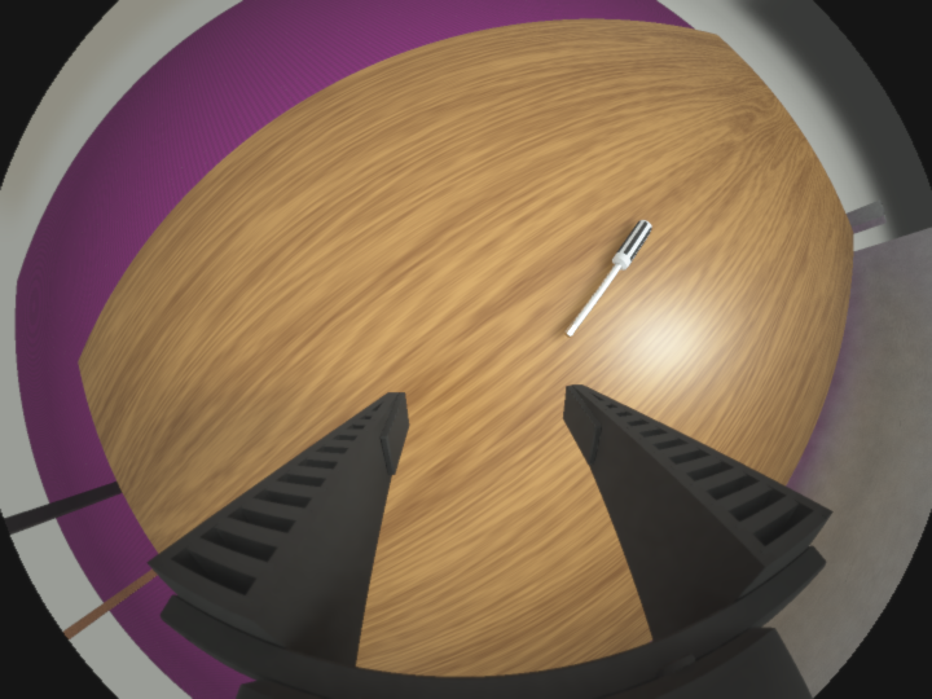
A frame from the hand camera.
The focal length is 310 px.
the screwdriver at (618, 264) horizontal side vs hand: right
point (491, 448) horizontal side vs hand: right
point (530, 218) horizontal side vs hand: right
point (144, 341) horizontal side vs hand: left
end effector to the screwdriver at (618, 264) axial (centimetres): 14.1
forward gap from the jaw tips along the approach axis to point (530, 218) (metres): 0.160
